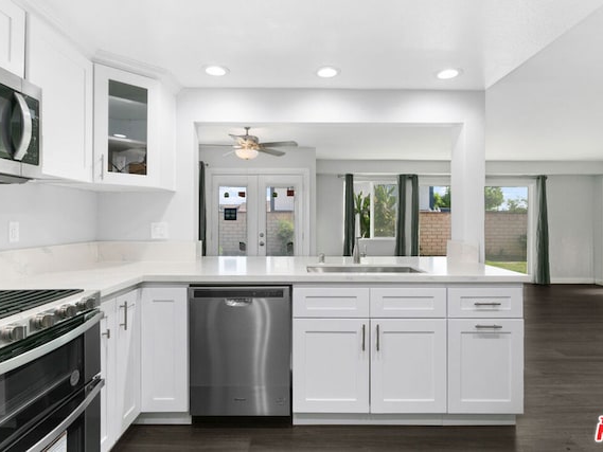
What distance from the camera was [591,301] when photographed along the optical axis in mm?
6165

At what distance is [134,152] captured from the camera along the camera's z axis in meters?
2.59

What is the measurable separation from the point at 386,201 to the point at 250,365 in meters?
6.14

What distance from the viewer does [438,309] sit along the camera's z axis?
2291mm

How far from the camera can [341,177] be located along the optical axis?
776 cm

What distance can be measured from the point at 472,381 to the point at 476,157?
1.60 m

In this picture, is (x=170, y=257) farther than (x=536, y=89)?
No

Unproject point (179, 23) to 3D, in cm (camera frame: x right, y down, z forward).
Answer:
(-63, -105, 205)

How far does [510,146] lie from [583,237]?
3348 mm

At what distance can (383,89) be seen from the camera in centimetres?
296

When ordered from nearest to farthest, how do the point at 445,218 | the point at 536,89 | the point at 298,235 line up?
the point at 536,89
the point at 298,235
the point at 445,218

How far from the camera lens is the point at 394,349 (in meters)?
2.30

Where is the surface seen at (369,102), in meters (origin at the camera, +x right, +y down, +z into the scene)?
(0.51, -0.94, 2.97)

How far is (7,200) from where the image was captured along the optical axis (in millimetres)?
2082

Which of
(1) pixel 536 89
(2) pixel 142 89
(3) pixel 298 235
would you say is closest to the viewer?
(2) pixel 142 89

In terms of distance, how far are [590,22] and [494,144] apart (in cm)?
403

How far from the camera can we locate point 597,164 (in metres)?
7.57

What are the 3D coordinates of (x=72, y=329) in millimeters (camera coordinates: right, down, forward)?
(-846, 384, 1472)

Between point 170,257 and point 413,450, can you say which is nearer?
point 413,450

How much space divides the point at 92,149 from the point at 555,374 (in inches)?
148

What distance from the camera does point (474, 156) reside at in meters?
2.95

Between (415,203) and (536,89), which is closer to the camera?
(536,89)

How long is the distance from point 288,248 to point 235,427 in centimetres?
436
